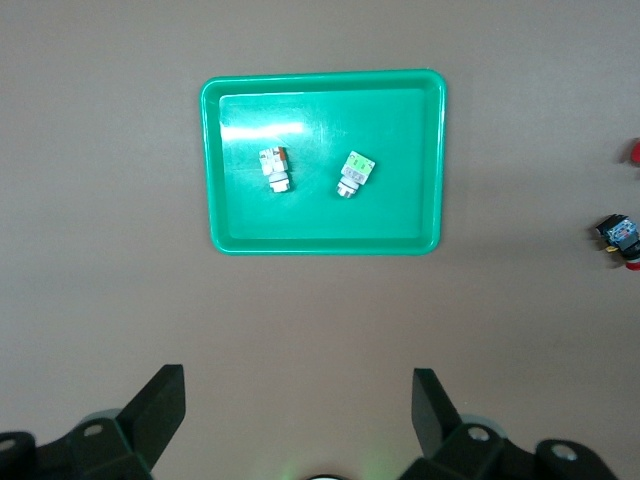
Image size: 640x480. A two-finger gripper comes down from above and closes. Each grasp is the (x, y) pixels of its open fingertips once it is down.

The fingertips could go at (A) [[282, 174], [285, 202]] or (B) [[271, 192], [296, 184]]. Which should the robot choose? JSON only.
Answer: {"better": "B", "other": "finger_hits_object"}

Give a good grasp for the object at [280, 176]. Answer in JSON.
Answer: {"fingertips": [[261, 173], [295, 165]]}

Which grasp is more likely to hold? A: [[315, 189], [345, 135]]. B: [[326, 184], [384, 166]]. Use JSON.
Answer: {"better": "B", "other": "misses"}

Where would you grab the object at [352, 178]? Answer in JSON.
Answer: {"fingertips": [[335, 166], [370, 185]]}

